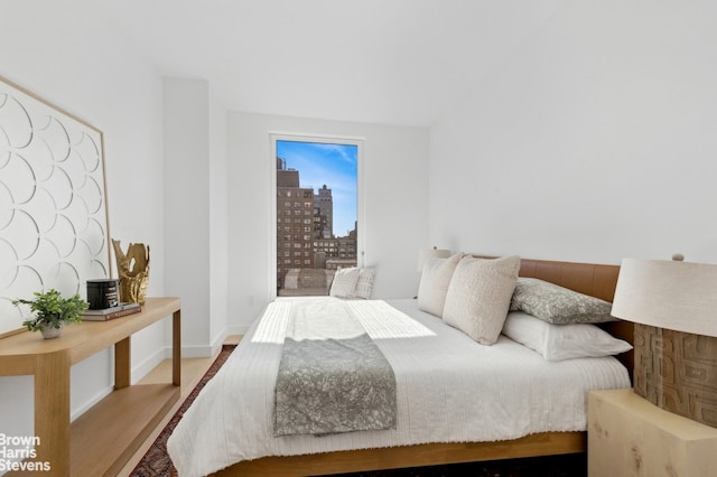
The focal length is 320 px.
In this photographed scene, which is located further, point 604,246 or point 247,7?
point 247,7

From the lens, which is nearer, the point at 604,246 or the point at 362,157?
the point at 604,246

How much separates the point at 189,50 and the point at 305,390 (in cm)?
285

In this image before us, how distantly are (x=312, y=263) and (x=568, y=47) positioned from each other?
11.1ft

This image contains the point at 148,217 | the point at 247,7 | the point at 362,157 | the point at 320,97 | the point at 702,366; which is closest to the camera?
the point at 702,366

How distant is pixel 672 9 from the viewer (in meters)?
1.48

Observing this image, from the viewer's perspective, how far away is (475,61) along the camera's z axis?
2764 millimetres

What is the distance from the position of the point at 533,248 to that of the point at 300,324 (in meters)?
1.78

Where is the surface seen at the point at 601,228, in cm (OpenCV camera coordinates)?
(139, -5, 182)

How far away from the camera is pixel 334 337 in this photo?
1.81 meters

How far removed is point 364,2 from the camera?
208cm

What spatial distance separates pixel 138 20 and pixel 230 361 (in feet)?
8.26

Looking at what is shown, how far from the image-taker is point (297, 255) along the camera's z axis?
4.24 metres

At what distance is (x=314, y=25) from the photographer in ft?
7.56

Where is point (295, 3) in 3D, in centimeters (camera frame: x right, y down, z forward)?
(-42, -156, 210)

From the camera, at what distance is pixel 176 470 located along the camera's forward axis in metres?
1.34

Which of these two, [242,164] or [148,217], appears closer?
[148,217]

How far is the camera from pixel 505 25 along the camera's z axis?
228cm

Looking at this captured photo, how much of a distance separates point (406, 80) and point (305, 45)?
3.46 feet

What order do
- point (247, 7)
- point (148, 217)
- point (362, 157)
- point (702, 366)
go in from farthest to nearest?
point (362, 157)
point (148, 217)
point (247, 7)
point (702, 366)

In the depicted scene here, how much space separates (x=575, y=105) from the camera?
2004mm

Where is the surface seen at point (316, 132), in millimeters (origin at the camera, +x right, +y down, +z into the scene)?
(-549, -1383, 4129)

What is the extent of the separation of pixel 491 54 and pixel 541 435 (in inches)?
108
